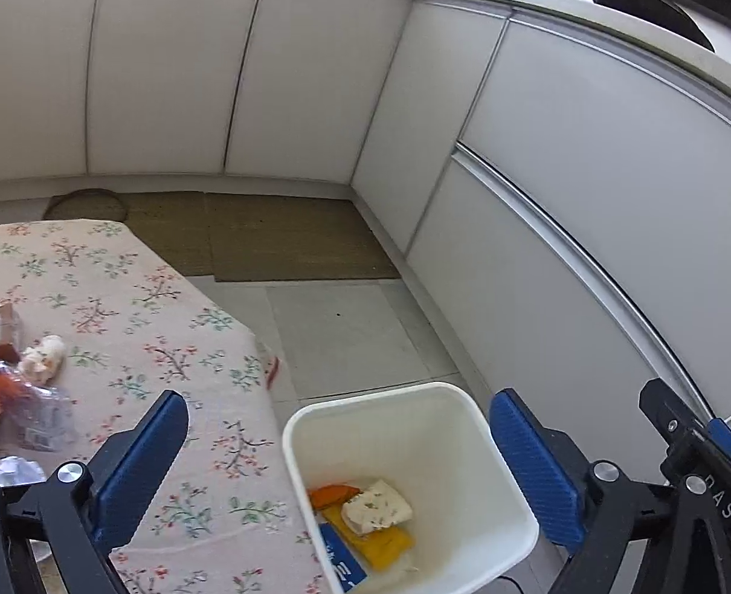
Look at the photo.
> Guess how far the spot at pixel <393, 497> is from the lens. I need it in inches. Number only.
19.7
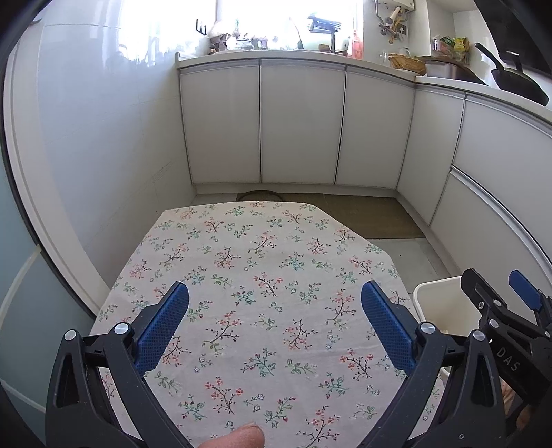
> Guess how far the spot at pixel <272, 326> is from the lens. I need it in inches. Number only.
12.4
